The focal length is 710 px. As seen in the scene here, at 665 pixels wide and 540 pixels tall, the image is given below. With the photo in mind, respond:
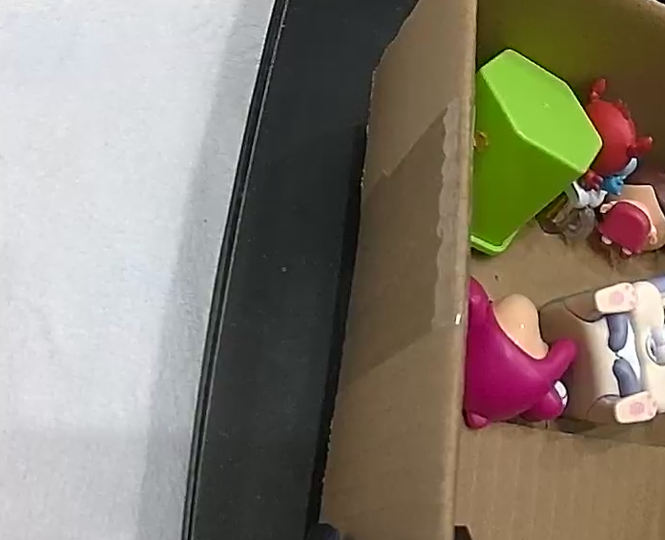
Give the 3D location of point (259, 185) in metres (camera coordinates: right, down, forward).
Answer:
(-0.027, -0.031, 0.257)

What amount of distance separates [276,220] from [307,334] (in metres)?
0.043

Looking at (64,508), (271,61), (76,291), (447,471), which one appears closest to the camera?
(447,471)

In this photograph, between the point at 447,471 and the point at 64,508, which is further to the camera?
the point at 64,508

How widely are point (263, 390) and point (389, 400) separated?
0.077m

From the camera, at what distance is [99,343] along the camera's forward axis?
0.718 feet

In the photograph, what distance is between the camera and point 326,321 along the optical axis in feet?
0.793

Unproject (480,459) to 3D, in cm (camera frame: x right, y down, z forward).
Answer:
(4.7, 6.0, 21.8)

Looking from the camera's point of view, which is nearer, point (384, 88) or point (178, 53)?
point (384, 88)

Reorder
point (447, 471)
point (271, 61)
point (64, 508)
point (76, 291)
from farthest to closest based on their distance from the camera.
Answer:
point (271, 61) → point (76, 291) → point (64, 508) → point (447, 471)

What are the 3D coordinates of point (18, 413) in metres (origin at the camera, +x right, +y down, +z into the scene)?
(-0.098, 0.041, 0.203)

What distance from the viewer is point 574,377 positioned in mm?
217

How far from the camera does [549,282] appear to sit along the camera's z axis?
25.9 cm

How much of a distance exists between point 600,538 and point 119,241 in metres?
0.192

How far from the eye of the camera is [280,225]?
0.826 ft

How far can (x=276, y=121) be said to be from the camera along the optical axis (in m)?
0.270

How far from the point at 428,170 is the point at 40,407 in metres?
0.136

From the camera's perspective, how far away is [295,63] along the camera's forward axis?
285 millimetres

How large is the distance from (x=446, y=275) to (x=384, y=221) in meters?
0.047

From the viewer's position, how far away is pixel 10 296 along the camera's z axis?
0.217 m

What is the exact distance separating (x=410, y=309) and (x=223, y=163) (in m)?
0.123

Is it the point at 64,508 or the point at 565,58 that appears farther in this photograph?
the point at 565,58

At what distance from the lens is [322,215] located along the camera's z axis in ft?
0.850
